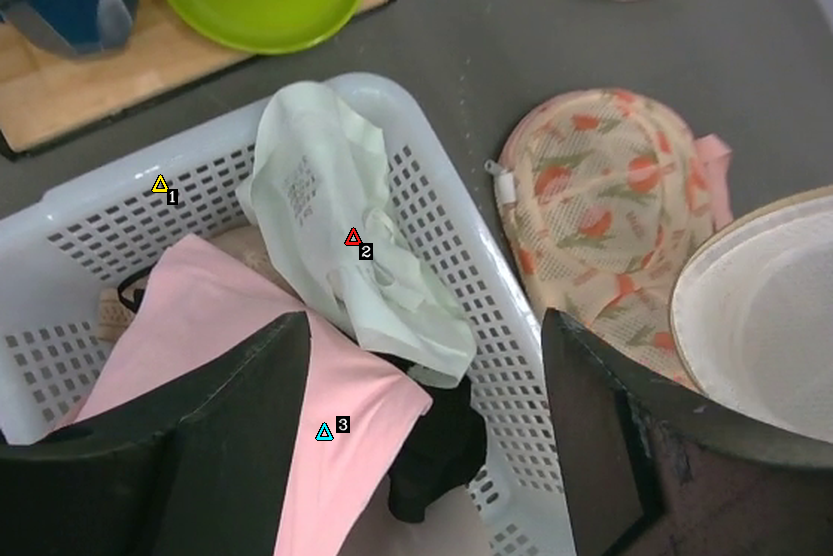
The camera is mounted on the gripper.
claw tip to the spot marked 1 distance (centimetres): 23
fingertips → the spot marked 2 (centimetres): 14
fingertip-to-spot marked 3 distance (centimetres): 15
